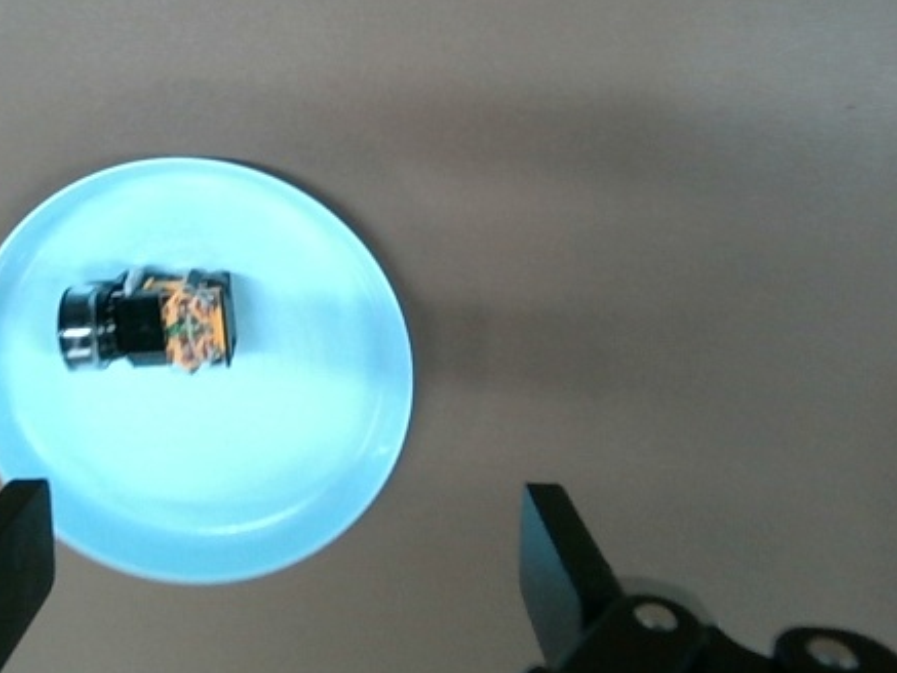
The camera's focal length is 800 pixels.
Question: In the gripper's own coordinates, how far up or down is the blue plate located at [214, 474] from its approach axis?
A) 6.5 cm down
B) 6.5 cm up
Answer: A) 6.5 cm down

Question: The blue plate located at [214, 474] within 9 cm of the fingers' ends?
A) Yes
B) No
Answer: B) No

